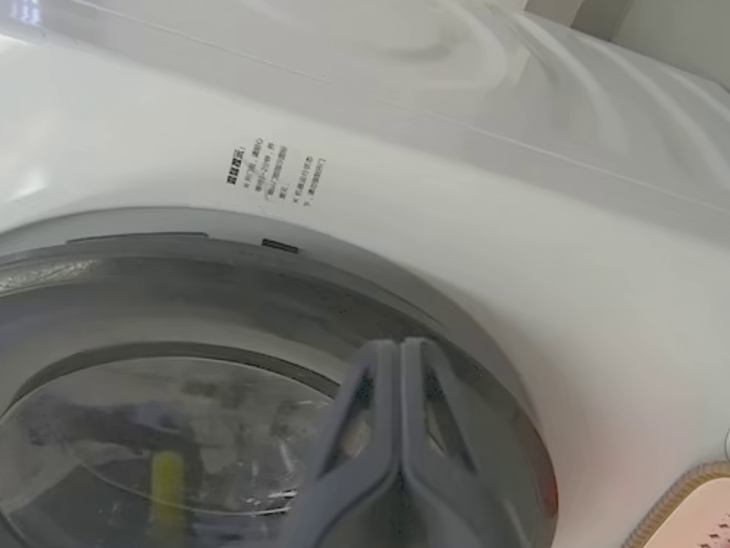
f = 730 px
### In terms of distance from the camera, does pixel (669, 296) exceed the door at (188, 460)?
nope

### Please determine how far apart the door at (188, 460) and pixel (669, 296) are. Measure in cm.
roughly 34.3 centimetres

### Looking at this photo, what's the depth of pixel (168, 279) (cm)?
Around 34.1 centimetres.

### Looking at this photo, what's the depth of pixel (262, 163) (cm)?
I'd estimate 34.4 centimetres.

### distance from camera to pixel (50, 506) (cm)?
I'd estimate 52.7 centimetres.

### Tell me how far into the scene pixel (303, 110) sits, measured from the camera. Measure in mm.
Roughly 332 millimetres from the viewpoint.

